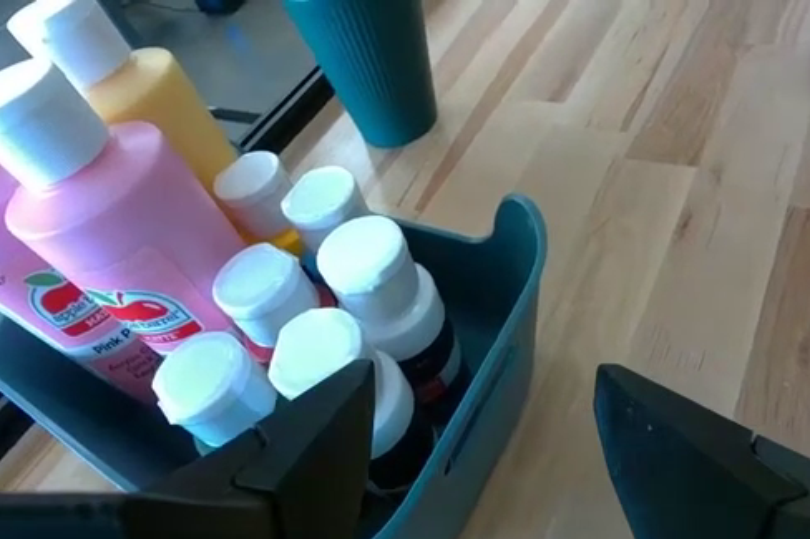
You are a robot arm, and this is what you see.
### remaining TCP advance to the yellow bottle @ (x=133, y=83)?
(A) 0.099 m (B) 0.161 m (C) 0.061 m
A

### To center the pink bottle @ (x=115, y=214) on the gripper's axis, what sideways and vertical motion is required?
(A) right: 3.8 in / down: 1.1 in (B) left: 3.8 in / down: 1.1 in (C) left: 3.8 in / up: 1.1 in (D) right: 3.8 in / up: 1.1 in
C

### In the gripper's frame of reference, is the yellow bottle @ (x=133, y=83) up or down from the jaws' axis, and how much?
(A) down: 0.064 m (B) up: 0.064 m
B

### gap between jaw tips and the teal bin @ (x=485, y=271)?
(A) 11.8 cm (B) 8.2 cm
A

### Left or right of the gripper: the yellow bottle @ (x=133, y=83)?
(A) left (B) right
A

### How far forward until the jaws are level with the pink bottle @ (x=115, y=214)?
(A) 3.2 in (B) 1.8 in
B

